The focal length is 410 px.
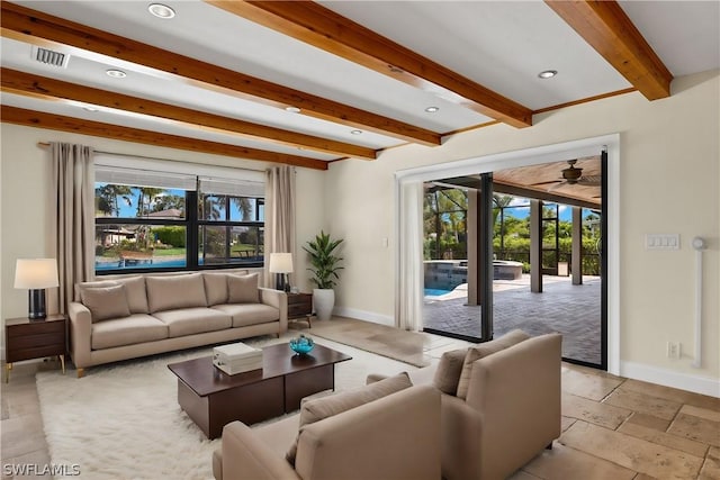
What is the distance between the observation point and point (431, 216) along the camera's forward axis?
594 cm

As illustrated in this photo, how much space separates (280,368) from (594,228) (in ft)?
11.8

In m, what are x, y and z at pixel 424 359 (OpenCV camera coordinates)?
(0.69, 1.27, 4.40)

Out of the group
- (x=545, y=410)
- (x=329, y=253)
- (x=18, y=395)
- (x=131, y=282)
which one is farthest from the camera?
(x=329, y=253)

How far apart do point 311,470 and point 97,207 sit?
5.03 metres

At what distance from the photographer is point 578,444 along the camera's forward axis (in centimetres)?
261

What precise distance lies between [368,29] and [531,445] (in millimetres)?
2712

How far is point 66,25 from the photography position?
2602 millimetres

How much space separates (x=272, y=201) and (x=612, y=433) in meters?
5.12

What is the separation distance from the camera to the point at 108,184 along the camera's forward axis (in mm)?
5234

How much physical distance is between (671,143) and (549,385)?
102 inches

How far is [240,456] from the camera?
1606mm

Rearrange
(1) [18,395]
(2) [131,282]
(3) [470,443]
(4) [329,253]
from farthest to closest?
(4) [329,253] → (2) [131,282] → (1) [18,395] → (3) [470,443]

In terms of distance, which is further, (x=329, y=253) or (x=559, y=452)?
(x=329, y=253)

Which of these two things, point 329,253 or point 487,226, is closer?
point 487,226

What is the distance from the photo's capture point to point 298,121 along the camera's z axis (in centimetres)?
476

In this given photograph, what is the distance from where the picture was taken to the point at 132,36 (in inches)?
110

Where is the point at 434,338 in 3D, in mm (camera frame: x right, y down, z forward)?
(956, 1266, 5266)

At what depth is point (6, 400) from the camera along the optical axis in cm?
328

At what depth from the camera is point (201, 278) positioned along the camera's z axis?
520cm

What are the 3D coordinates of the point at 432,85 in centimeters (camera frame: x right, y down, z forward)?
(58, -123, 328)

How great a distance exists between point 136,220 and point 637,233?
18.7 ft
